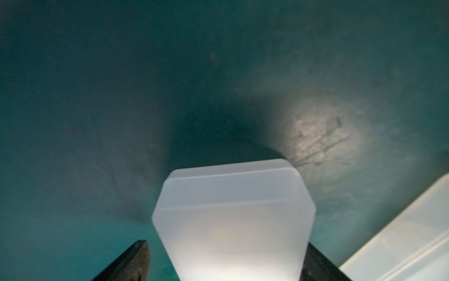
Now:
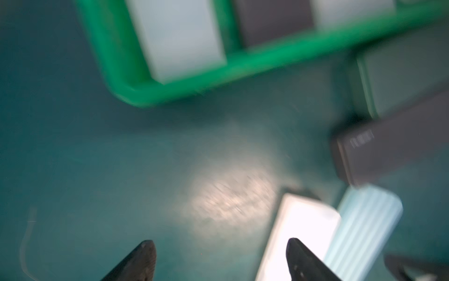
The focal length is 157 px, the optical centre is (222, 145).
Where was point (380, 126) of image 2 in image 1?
out of view
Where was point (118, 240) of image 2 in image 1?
[72, 244]
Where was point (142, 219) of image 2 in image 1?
[97, 220]
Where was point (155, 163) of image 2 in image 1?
[71, 109]
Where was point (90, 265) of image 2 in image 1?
[51, 267]
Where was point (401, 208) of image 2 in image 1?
out of view
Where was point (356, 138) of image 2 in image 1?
out of view
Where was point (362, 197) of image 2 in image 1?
out of view
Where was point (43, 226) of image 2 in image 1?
out of view
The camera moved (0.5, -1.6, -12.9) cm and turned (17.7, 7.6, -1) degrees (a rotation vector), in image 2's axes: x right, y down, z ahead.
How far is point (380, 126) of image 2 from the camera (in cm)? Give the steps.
In image 1: out of view, so can't triangulate
Estimated depth ≈ 18.5 cm
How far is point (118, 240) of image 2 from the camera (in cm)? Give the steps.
In image 1: (72, 244)
Lens distortion: small, but non-square pixels can throw off triangulation
Estimated depth ≈ 20.8 cm
